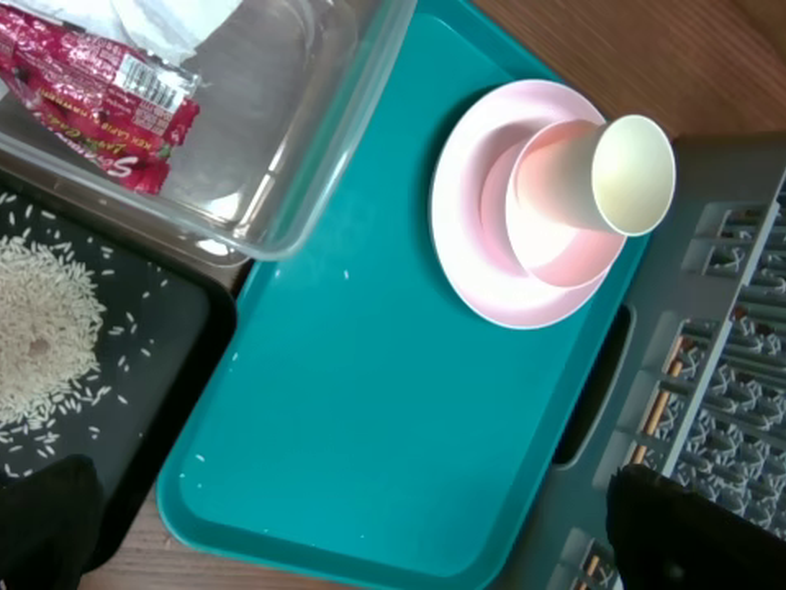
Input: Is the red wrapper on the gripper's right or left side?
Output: Left
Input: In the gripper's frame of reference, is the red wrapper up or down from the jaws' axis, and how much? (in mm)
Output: Up by 45 mm
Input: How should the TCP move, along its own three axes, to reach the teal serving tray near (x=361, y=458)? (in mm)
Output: Right by 3 mm / down by 213 mm / forward by 236 mm
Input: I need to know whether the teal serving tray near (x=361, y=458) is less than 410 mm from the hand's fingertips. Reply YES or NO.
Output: YES
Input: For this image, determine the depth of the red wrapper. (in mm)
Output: 258 mm
